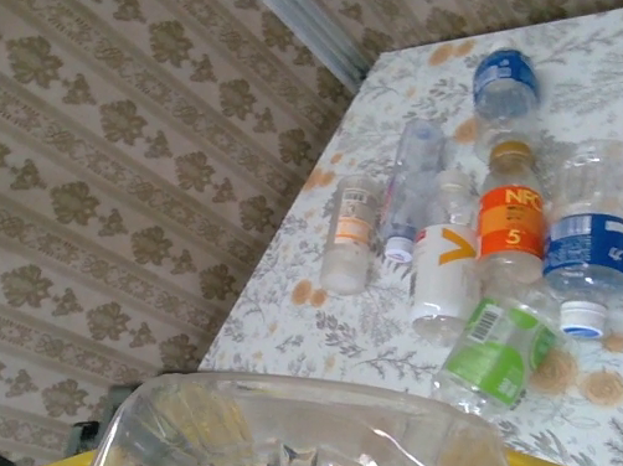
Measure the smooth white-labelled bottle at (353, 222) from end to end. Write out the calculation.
Physical size: about 15.8 cm
Endpoints: (341, 294), (361, 176)
Apparent size = sqrt((361 - 341)^2 + (294 - 176)^2) = 120 px
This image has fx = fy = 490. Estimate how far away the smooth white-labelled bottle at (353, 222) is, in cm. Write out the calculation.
Distance from the camera = focal length * physical size / apparent size = 490 * 15.8 / 120 = 64.5 cm
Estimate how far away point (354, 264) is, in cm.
58.4
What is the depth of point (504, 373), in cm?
38.8
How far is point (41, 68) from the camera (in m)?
0.651
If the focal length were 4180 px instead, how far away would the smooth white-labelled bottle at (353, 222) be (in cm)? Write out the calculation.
Distance from the camera = focal length * physical size / apparent size = 4180 * 15.8 / 120 = 550.4 cm
